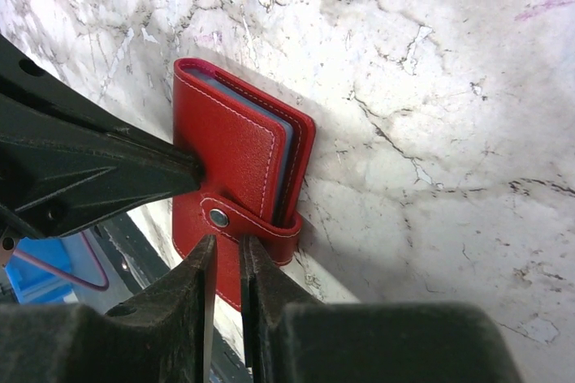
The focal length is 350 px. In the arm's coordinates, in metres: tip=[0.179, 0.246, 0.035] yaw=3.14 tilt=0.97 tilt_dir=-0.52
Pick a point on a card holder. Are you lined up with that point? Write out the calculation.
Card holder: at (239, 206)
Spot straight below the gripper: (271, 222)
Error right in the picture ≈ -0.001 m
Error up in the picture ≈ 0.014 m
Picture right, in the arm's axes = (cos(yaw), sin(yaw)) = (cos(3.14), sin(3.14)) = (-1.000, 0.002)
Picture up, in the arm's axes = (-sin(yaw), cos(yaw)) = (-0.002, -1.000)
Move = error right × picture right + error up × picture up = -0.001 × (-1.000, 0.002) + 0.014 × (-0.002, -1.000) = (0.001, -0.014) m
New position = tip + move = (0.179, 0.246) + (0.001, -0.014) = (0.180, 0.232) m
Distance to move = √(0.001² + (-0.014)²) = 0.014 m
Lined up (within 0.02 m)? 0.014 < 0.02, so yes
